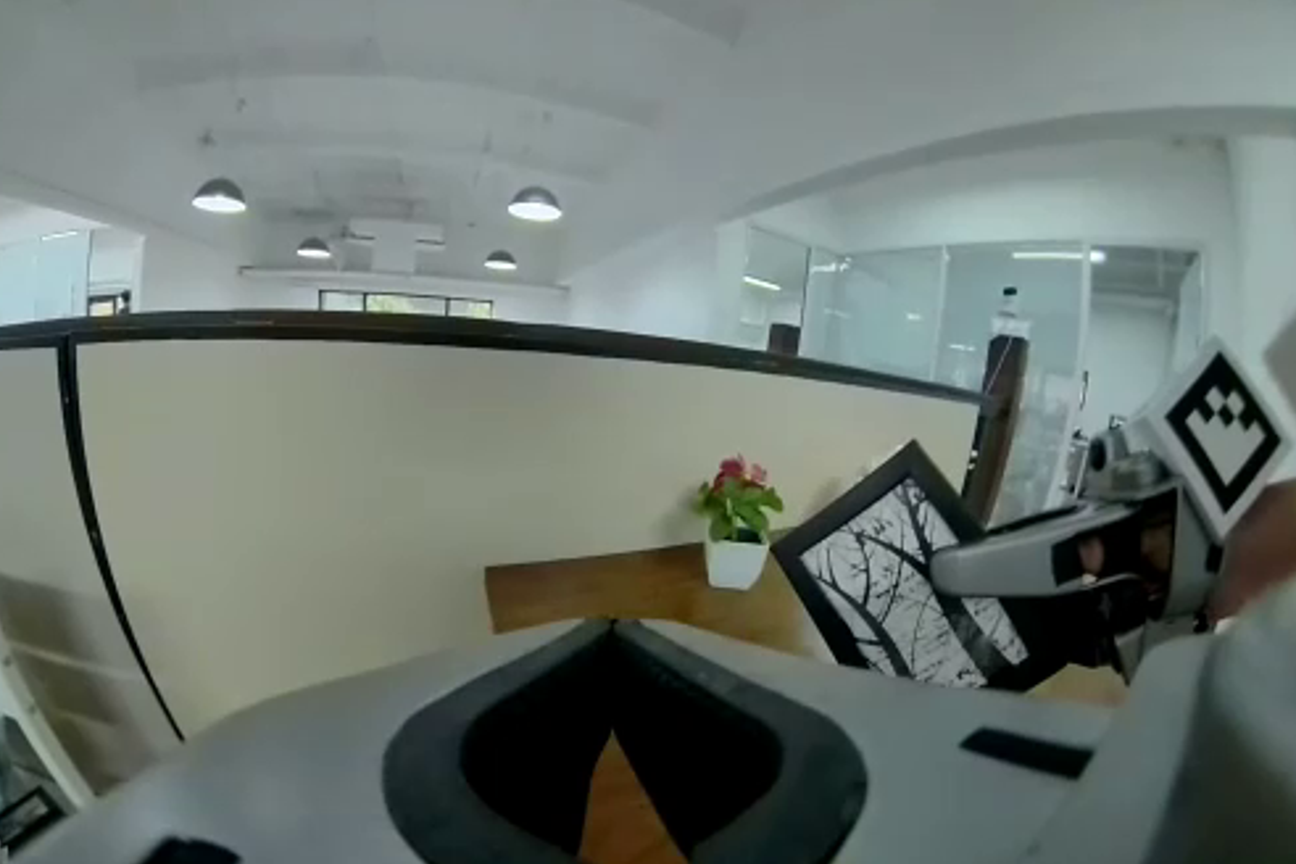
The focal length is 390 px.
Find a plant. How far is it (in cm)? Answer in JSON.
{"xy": [736, 501], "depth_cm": 43.0}
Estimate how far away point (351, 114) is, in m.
3.00
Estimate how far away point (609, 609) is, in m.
0.39
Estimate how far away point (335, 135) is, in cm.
323.4
